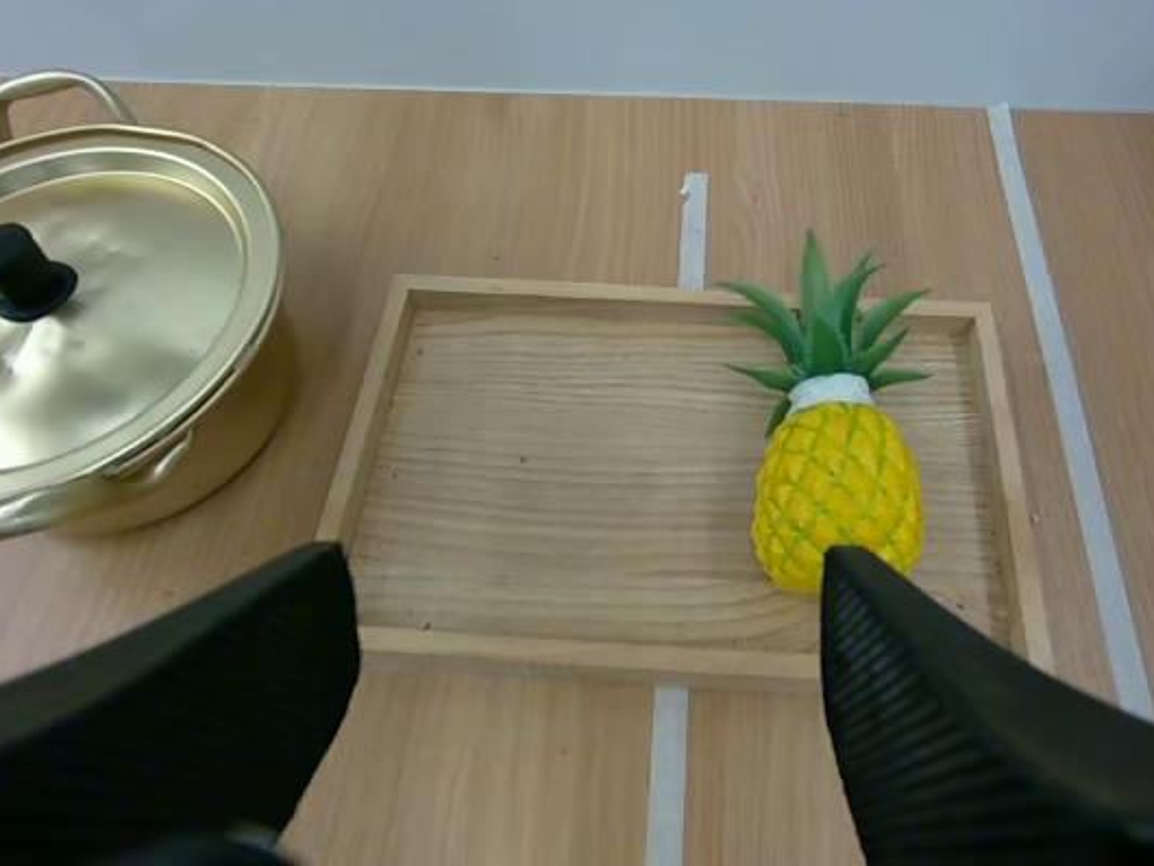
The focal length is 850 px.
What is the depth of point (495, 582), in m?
0.31
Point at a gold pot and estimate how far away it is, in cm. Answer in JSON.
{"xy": [138, 364], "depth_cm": 28.8}
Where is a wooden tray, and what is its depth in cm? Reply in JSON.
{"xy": [543, 490], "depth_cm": 33.1}
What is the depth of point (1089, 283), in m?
0.40
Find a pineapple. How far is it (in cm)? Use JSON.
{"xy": [839, 475], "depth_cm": 27.3}
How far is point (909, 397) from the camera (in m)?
0.35
